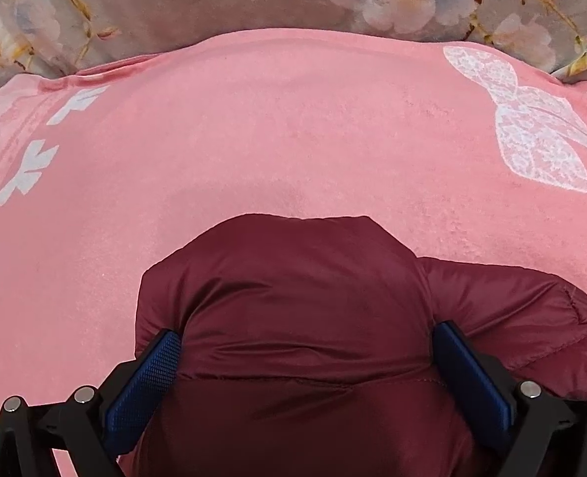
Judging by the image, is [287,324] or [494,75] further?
[494,75]

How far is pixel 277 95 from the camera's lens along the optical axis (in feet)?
0.853

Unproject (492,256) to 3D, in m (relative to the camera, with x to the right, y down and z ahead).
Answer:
(0.113, 0.010, 0.147)

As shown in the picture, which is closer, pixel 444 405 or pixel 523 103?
pixel 444 405

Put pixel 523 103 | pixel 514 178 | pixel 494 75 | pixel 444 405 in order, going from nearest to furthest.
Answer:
pixel 444 405 → pixel 514 178 → pixel 523 103 → pixel 494 75

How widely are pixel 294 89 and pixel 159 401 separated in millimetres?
268

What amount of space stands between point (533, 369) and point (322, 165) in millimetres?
178

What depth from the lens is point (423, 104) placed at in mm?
237

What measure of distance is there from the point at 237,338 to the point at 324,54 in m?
0.318

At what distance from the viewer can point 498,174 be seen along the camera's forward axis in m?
0.188

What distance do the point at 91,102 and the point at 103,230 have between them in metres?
0.274

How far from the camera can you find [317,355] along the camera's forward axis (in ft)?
0.315

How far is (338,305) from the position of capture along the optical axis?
10.3cm

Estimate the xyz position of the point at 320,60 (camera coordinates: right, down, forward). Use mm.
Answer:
(27, -193, 289)

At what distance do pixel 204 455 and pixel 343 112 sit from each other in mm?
248

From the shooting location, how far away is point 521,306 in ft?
0.330

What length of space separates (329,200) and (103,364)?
167mm

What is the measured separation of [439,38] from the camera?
34.0cm

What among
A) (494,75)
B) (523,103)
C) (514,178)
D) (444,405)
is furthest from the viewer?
(494,75)

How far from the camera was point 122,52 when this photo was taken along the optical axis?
37.2 cm

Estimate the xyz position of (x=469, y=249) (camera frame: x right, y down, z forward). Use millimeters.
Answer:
(100, 6, 152)

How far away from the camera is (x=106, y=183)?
234 mm

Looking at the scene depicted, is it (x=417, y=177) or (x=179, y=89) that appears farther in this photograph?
(x=179, y=89)
